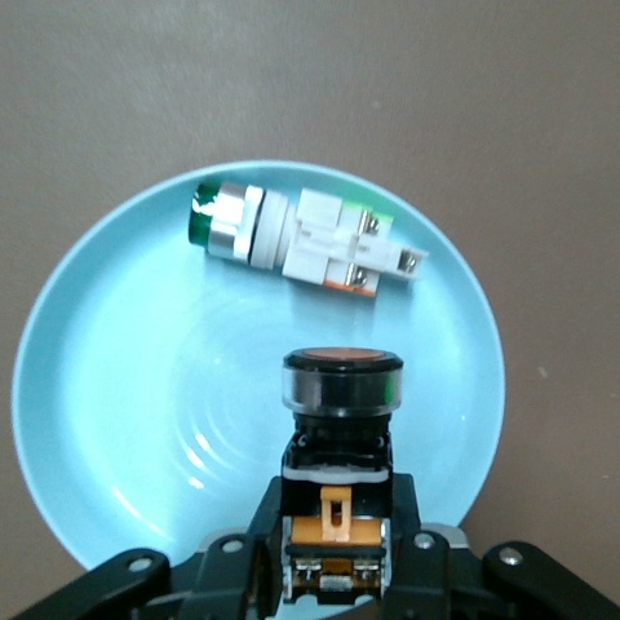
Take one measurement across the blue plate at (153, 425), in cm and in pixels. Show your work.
Real size ~ 18.1 cm
Edges: (13, 389), (494, 322)
Apparent size = sqrt((494 - 13)**2 + (389 - 322)**2) = 486 px
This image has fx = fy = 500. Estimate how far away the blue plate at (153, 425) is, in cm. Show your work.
Distance = focal length * real size / apparent size = 500 * 18.1 / 486 = 18.6 cm
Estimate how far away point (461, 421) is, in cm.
22.0
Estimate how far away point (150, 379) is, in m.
0.197
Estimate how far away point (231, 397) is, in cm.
20.4
